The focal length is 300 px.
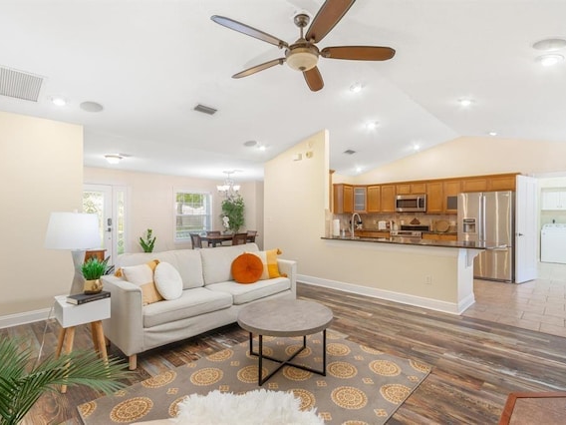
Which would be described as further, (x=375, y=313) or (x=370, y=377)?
(x=375, y=313)

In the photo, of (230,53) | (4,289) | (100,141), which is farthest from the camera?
(100,141)

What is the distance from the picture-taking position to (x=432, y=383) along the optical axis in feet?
7.54

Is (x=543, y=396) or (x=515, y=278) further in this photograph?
(x=515, y=278)

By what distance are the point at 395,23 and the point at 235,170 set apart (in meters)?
5.76

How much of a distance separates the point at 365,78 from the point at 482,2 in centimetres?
188

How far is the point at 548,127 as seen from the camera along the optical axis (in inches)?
170

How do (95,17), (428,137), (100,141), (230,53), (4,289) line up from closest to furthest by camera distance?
(95,17) < (230,53) < (4,289) < (100,141) < (428,137)

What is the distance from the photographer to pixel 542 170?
5693mm

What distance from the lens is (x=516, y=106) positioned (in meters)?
3.70

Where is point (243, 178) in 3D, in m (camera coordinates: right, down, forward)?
(-1.17, -1.04, 9.09)

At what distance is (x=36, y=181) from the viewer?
386 centimetres

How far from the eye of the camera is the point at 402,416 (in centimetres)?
194

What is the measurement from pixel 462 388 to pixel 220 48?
363 centimetres

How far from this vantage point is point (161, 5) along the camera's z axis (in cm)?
239

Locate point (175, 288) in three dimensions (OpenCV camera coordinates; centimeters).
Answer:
(-110, 78, 314)

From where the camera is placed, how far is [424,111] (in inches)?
200

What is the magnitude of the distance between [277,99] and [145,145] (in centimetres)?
265

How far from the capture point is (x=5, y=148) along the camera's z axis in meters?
3.67

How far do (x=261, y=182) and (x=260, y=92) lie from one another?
5.60m

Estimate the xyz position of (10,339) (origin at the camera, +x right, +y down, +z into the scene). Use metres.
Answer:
(-1.03, 0.48, 1.18)

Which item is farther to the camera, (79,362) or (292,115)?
(292,115)

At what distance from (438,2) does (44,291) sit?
5171mm
